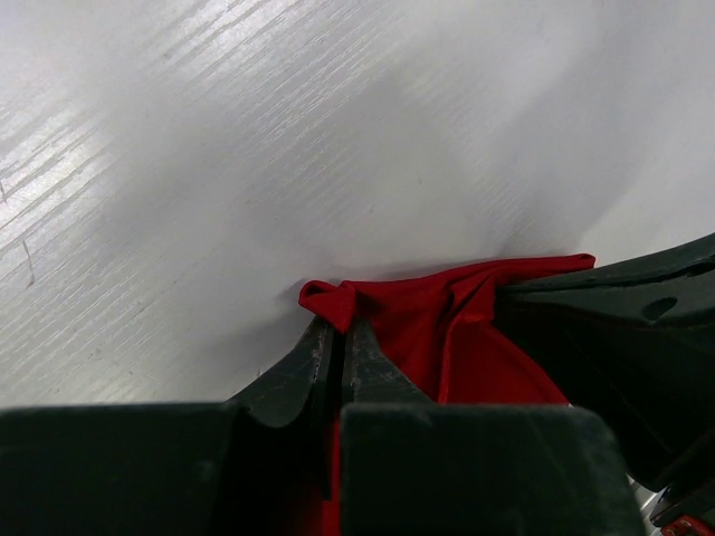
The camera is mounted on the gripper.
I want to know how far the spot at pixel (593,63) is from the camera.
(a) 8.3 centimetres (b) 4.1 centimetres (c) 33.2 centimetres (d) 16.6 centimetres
d
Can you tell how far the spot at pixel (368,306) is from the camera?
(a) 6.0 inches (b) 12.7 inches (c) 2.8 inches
a
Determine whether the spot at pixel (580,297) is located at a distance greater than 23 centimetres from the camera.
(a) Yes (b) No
b
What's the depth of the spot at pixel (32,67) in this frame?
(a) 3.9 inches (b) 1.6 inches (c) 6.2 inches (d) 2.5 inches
a
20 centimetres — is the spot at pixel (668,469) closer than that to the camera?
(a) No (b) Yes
b
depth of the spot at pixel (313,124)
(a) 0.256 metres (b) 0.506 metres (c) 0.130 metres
c
